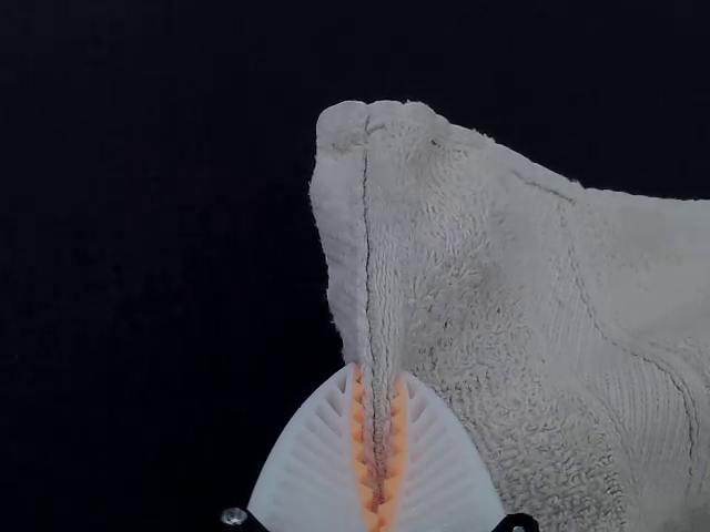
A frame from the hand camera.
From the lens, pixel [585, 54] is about 0.256 m away.
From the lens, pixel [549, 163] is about 0.220 m away.
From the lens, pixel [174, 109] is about 0.212 m away.
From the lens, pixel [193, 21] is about 0.236 m away.
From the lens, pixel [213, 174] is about 0.201 m away.
